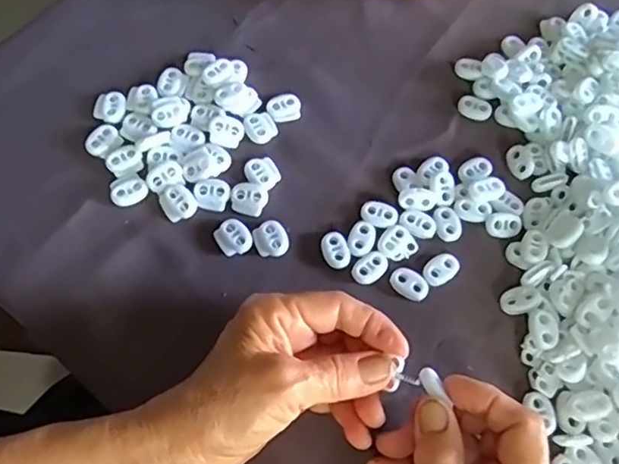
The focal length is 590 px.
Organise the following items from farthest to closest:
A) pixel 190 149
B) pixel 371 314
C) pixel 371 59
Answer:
pixel 371 59, pixel 190 149, pixel 371 314

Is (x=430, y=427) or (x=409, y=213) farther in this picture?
(x=409, y=213)

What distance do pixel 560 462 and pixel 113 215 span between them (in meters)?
0.28

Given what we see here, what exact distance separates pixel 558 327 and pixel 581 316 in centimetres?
1.4

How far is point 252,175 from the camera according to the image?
361mm

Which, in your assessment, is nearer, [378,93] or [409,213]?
[409,213]

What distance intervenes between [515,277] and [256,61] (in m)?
0.22

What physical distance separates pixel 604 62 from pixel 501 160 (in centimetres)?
9.8

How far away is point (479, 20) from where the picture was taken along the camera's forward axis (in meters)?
0.43

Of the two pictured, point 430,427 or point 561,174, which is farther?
point 561,174

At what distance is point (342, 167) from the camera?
37.2cm

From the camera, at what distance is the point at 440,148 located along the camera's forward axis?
0.38 m

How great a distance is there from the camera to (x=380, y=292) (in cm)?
34.2

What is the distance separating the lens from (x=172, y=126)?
371 mm

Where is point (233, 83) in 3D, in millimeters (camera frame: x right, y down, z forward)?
(-49, -97, 380)

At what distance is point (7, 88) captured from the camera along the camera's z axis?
38.8cm

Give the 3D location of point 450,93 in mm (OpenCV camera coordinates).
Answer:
(97, -95, 400)

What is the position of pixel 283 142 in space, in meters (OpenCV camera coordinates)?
(-0.017, -0.057, 0.378)

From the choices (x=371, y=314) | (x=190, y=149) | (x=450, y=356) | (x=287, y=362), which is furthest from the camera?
(x=190, y=149)

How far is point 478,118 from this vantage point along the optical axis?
0.39 m

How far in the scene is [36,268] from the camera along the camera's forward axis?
1.093 feet

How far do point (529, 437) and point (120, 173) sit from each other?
0.27 meters

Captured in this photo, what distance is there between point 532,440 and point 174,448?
0.15m
